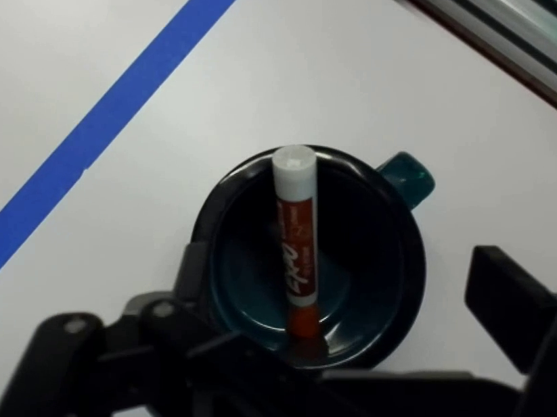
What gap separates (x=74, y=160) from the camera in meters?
0.300

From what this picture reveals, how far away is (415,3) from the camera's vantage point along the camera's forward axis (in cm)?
34.1

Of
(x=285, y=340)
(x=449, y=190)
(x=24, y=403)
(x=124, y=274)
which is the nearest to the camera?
(x=24, y=403)

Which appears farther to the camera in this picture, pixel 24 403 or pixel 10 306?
pixel 10 306

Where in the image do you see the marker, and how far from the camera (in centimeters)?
[297, 232], 22.2 centimeters

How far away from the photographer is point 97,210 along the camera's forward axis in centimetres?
29.7

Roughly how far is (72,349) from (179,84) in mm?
243

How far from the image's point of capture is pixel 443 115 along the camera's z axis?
332 millimetres

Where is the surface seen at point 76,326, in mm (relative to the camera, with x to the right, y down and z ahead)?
(-44, 25, 105)

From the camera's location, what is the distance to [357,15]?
0.335m

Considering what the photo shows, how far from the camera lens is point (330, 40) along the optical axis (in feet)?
1.085

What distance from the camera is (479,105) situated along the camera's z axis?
0.336 m

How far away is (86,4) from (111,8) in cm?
1.6

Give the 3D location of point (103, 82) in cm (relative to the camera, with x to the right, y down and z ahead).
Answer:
(-11.2, -8.0, 30.9)

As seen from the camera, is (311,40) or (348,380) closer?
(348,380)

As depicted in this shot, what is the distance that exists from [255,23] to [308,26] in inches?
1.38

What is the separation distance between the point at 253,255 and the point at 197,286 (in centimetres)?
14.6

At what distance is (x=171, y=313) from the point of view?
0.372 ft
